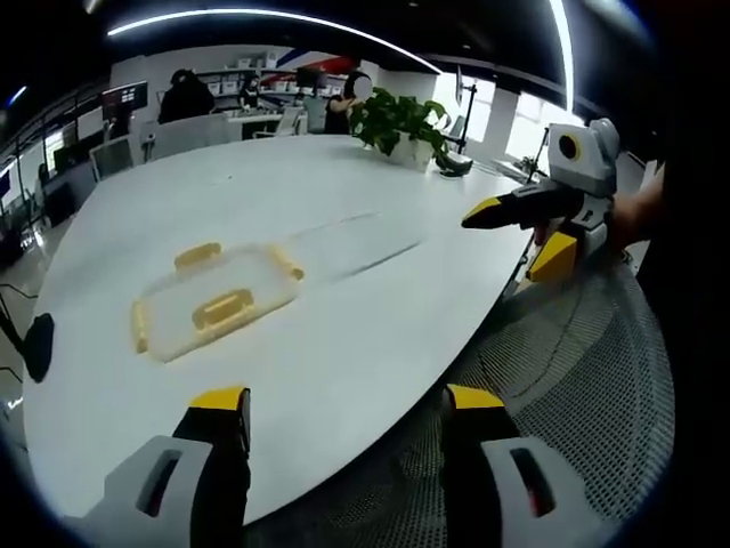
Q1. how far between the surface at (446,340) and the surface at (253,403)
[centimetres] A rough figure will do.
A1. Roughly 19 cm.

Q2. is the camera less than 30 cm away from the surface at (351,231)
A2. no

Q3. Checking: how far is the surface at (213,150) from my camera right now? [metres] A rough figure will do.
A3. The surface at (213,150) sits about 0.77 m away.

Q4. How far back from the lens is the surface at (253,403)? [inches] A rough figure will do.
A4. Roughly 6 in from the viewpoint.

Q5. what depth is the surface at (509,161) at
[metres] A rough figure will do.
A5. Roughly 4.27 m from the viewpoint.

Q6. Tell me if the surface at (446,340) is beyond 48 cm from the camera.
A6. no

